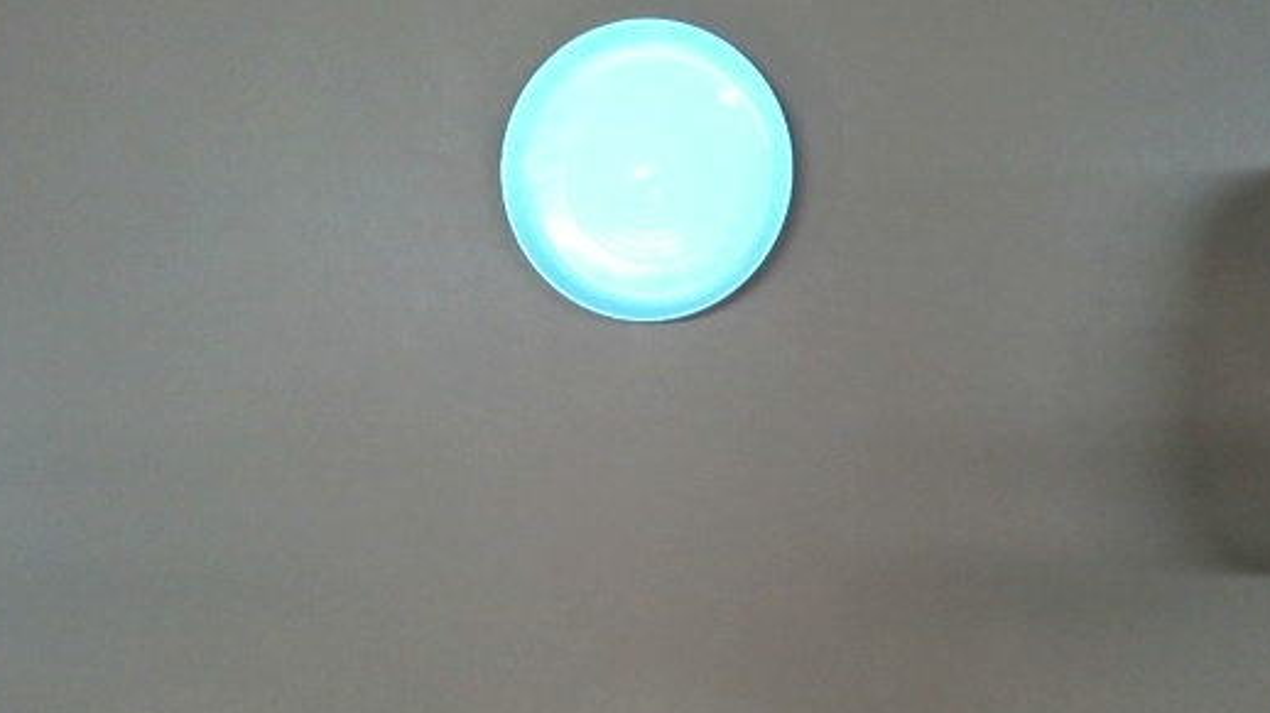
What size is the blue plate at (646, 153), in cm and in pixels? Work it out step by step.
Real span: about 18.5 cm
Opposite edges: (647, 20), (647, 319)
Apparent span = 319 - 20 = 299 px
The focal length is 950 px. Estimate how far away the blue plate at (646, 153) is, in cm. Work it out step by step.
Depth = focal length * real span / apparent span = 950 * 18.5 / 299 = 58.8 cm
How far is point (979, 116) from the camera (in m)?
0.594
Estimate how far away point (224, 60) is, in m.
0.627
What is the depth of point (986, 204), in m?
0.601
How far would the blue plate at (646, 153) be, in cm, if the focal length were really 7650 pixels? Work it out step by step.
Depth = focal length * real span / apparent span = 7650 * 18.5 / 299 = 473.3 cm
